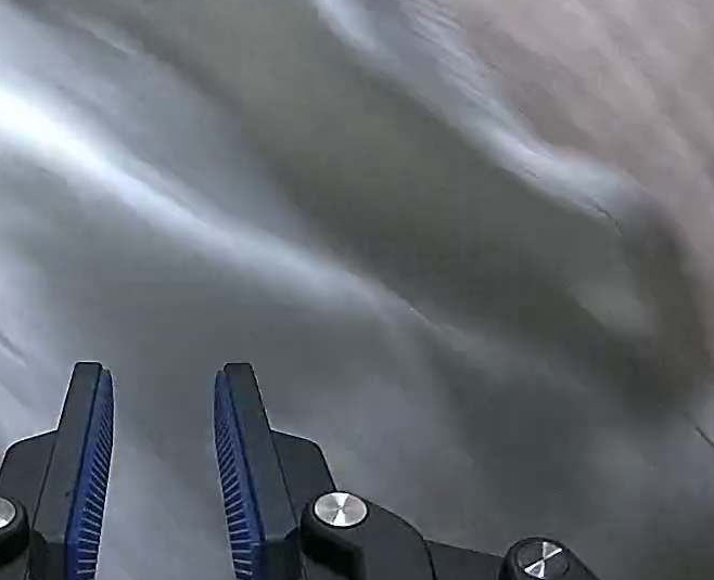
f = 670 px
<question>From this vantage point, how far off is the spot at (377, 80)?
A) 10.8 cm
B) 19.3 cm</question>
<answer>B</answer>
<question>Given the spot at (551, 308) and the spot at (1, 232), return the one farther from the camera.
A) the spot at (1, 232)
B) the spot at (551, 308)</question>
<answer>B</answer>
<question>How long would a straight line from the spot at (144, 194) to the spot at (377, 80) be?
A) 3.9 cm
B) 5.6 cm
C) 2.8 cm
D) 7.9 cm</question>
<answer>D</answer>
